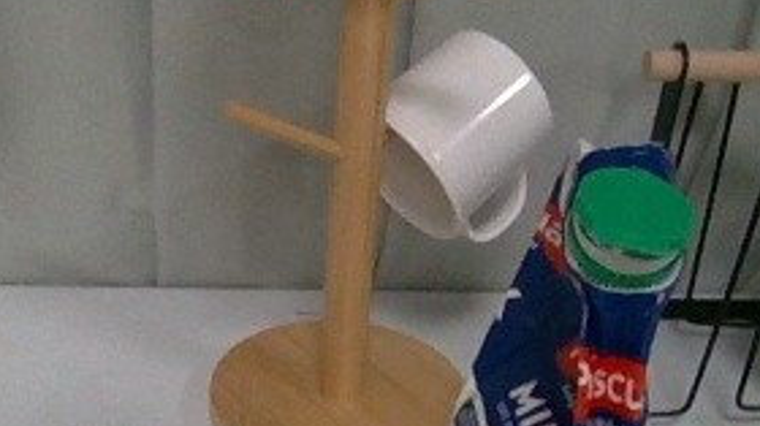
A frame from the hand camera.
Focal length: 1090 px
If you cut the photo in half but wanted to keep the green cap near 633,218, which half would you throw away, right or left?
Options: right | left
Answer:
left
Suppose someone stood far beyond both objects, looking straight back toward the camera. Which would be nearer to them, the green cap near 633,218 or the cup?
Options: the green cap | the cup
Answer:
the cup
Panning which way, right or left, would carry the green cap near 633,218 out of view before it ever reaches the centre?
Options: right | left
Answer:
left
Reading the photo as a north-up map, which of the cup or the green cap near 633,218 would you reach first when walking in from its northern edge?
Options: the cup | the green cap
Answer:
the cup
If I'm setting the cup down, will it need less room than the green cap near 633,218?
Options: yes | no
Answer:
no
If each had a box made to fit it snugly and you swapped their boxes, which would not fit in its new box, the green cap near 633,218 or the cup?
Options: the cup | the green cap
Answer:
the cup
